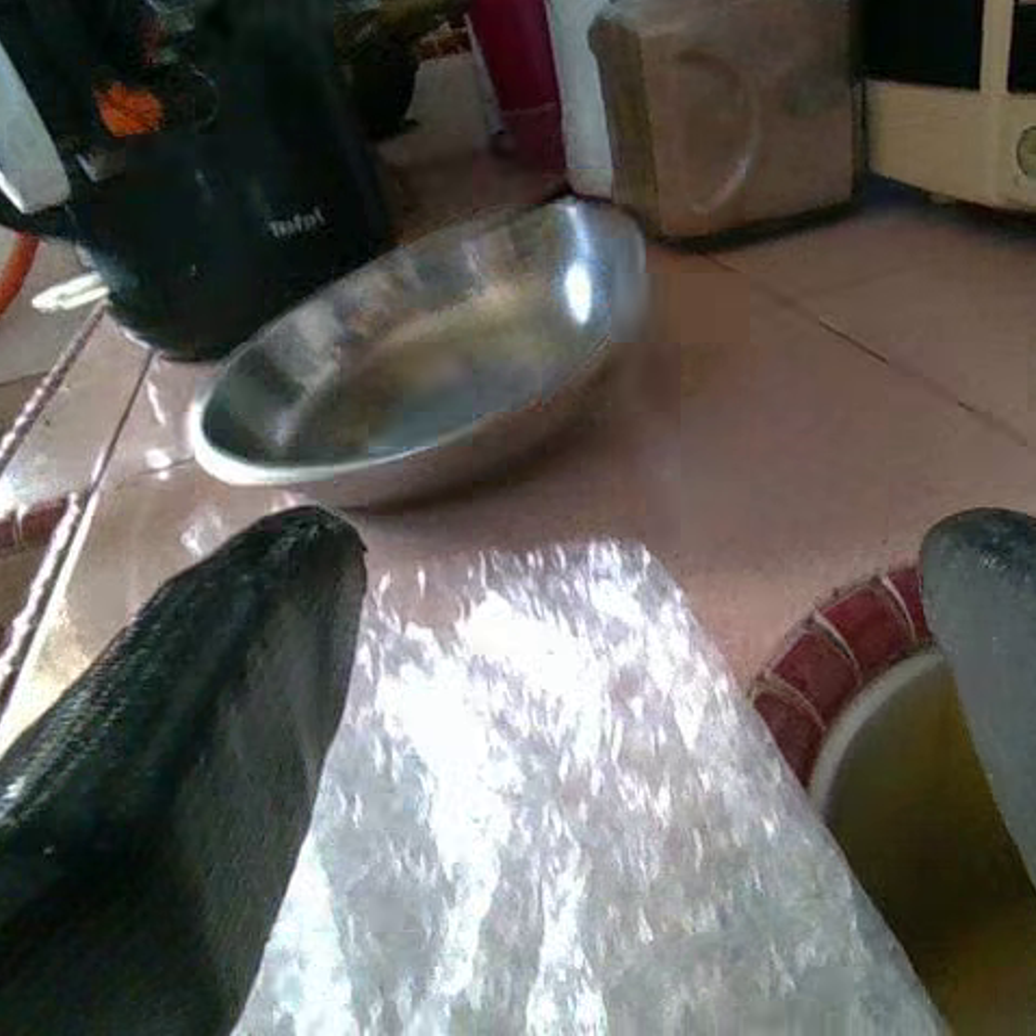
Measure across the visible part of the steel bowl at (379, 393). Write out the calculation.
True size: about 15.8 cm
Edge pixels: (215, 476), (644, 261)
Size in the image = sqrt((644 - 215)^2 + (476 - 261)^2) = 480 px
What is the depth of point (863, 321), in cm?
33.9
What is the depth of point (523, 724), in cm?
14.1
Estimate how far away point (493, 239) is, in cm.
36.0
